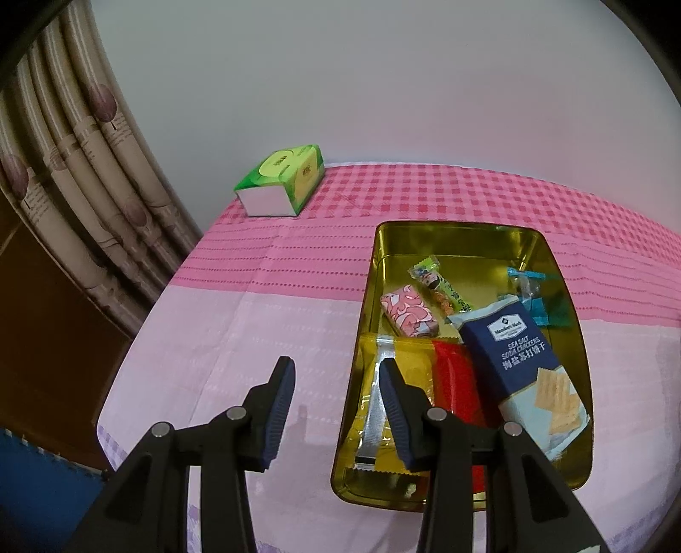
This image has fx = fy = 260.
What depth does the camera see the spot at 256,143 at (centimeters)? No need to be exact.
47 centimeters
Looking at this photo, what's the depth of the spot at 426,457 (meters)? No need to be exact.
0.06 meters
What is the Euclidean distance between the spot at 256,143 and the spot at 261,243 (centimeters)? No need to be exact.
28 centimeters
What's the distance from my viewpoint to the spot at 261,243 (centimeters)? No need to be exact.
35 centimeters
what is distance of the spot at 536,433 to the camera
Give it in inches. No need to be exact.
4 inches
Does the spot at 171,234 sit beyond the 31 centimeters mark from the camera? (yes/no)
yes
